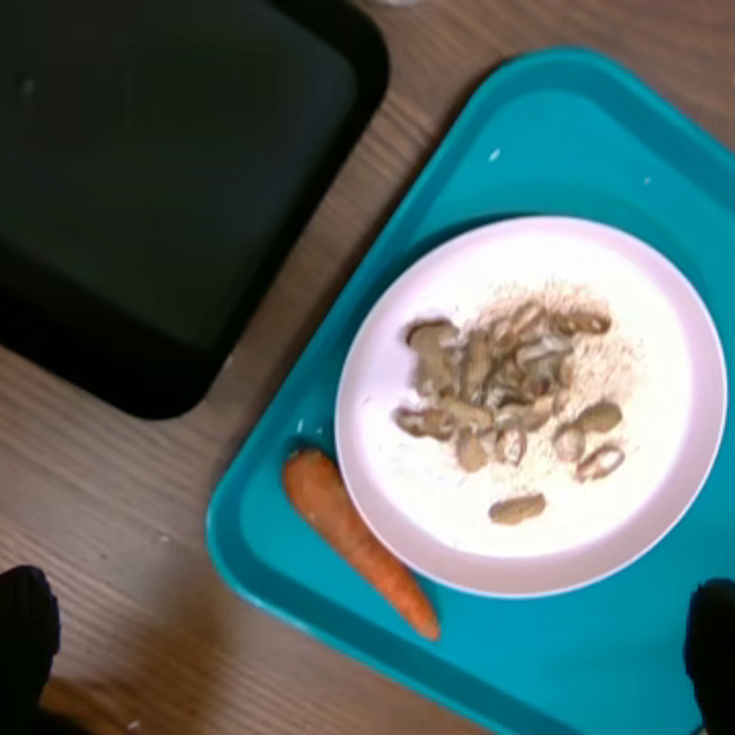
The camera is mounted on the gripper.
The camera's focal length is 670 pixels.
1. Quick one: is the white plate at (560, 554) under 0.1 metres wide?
no
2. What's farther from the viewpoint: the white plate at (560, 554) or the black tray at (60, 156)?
the white plate
